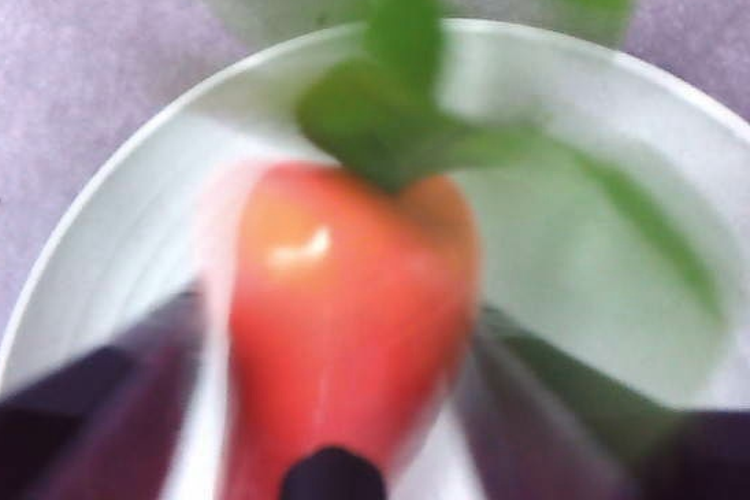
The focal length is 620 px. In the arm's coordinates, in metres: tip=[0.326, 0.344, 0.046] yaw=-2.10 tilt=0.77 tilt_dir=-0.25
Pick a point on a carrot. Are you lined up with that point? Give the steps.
Carrot: pixel (340, 295)
Going straight down, the gripper lands at: (322, 288)
Gap right in the picture ≈ 0.009 m
Gap up in the picture ≈ -0.006 m
Picture right, in the arm's axes = (cos(yaw), sin(yaw)) = (cos(-2.10), sin(-2.10)) = (-0.505, -0.863)
Picture up, in the arm's axes = (-sin(yaw), cos(yaw)) = (0.863, -0.505)
Move = gap right * picture right + gap up * picture up = 0.009 * (-0.505, -0.863) + (-0.006) * (0.863, -0.505) = (-0.010, -0.005) m
Target = tip + move = (0.326, 0.344) + (-0.010, -0.005) = (0.316, 0.339) m
Length of the move = sqrt((-0.010)^2 + (-0.005)^2) = 0.011 m
Lined up (within 0.02 m)? 0.011 < 0.02, so yes
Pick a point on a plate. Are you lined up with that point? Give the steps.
Plate: pixel (106, 239)
Going straight down, the gripper lands at: (322, 288)
Gap right in the picture ≈ -0.076 m
Gap up in the picture ≈ 0.023 m
Picture right, in the arm's axes = (cos(yaw), sin(yaw)) = (cos(-2.10), sin(-2.10)) = (-0.505, -0.863)
Picture up, in the arm's axes = (-sin(yaw), cos(yaw)) = (0.863, -0.505)
Move = gap right * picture right + gap up * picture up = -0.076 * (-0.505, -0.863) + 0.023 * (0.863, -0.505) = (0.058, 0.054) m
Target = tip + move = (0.326, 0.344) + (0.058, 0.054) = (0.384, 0.398) m
Length of the move = sqrt(0.058^2 + 0.054^2) = 0.079 m
Lined up (within 0.02 m)? 0.079 >= 0.02, so no
